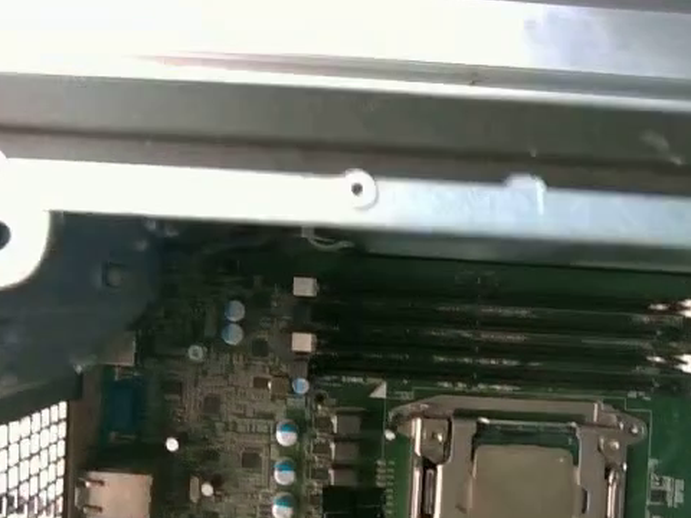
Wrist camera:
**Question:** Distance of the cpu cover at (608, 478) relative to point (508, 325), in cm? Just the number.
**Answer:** 7.0

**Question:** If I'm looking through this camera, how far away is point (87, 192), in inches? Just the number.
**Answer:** 3.0

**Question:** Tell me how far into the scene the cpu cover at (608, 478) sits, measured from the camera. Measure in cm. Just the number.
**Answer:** 22.2

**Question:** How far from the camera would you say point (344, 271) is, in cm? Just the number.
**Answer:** 22.5

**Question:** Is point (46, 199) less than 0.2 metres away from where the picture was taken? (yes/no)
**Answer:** yes

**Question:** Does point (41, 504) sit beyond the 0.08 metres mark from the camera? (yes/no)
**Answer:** yes

